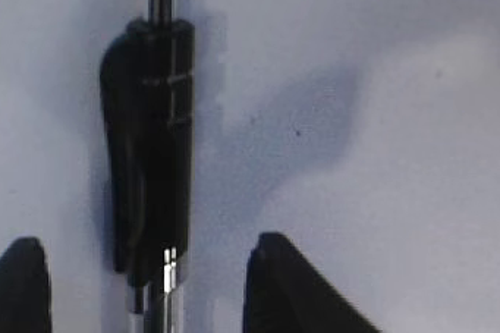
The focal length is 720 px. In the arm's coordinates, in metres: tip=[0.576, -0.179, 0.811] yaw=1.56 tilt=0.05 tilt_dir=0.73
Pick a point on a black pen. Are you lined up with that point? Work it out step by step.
Black pen: at (156, 135)
Spot straight below the gripper: (142, 231)
Error right in the image ≈ 0.003 m
Error up in the image ≈ 0.018 m
Image right, in the arm's axes = (cos(yaw), sin(yaw)) = (cos(1.56), sin(1.56)) = (0.011, 1.000)
Image up, in the arm's axes = (-sin(yaw), cos(yaw)) = (-1.000, 0.011)
Move = error right × image right + error up × image up = 0.003 × (0.011, 1.000) + 0.018 × (-1.000, 0.011) = (-0.018, 0.003) m
New position = tip + move = (0.576, -0.179) + (-0.018, 0.003) = (0.558, -0.176) m
Distance to move = √((-0.018)² + 0.003²) = 0.018 m
Lined up (within 0.02 m)? 0.018 < 0.02, so yes
